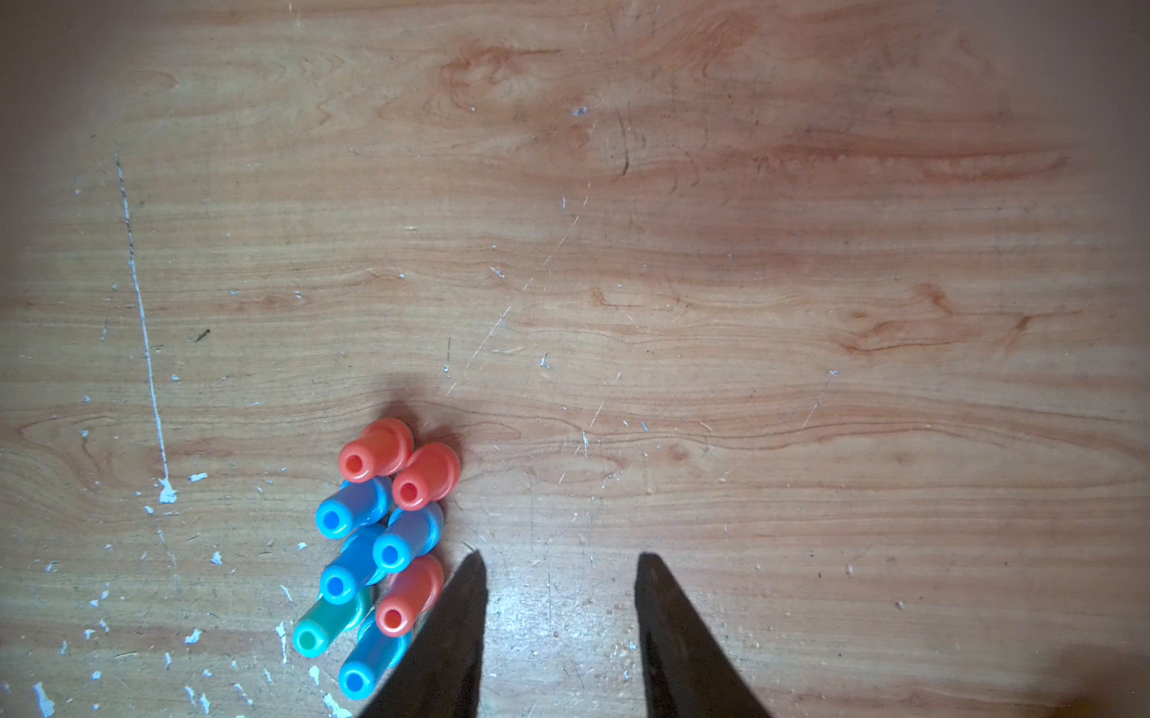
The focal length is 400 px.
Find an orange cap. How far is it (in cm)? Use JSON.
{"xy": [377, 455], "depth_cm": 18.3}
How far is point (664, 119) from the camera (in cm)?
20.0
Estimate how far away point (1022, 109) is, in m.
0.189
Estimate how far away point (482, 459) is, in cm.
21.1
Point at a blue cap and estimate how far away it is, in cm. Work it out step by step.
Position in the image: (413, 532)
Edge pixels: (393, 513), (421, 555)
Span in pixels = √((421 - 393)² + (555 - 513)²) = 50 px
Real span ≈ 2.3 cm
Depth = focal length × real span / span in pixels = 400 × 2.3 / 50 = 18.4 cm
